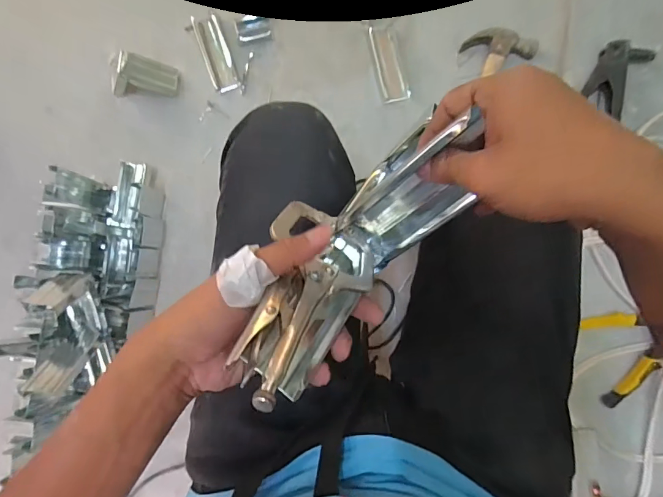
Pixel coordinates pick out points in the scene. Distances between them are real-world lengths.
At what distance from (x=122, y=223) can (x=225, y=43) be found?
14.70 inches

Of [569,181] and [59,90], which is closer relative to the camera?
[569,181]

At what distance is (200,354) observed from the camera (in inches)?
10.08

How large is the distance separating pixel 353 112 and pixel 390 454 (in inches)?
23.43

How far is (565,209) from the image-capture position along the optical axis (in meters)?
0.200

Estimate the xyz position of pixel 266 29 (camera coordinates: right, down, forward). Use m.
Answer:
(-0.118, -0.401, 0.749)

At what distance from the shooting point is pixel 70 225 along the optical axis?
703 millimetres

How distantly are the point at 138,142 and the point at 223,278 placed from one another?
2.170 ft

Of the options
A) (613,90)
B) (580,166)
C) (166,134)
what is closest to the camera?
(580,166)

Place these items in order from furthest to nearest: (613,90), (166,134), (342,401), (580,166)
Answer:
1. (166,134)
2. (613,90)
3. (342,401)
4. (580,166)

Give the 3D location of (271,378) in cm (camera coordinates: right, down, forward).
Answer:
(-3.1, 6.7, 21.2)

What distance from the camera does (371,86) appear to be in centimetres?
74.5

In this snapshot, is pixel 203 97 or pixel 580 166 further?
pixel 203 97

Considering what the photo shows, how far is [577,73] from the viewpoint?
2.316 feet

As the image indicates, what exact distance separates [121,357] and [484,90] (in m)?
0.269

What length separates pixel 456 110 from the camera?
9.78 inches

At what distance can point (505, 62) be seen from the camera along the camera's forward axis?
0.711 m

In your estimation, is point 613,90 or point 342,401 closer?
point 342,401

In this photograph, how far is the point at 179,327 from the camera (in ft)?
0.814

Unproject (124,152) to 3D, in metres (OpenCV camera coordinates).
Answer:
(-0.395, -0.184, 0.783)

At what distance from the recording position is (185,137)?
0.757 metres

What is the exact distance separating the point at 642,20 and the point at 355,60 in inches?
18.54

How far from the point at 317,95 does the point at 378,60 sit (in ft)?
0.418
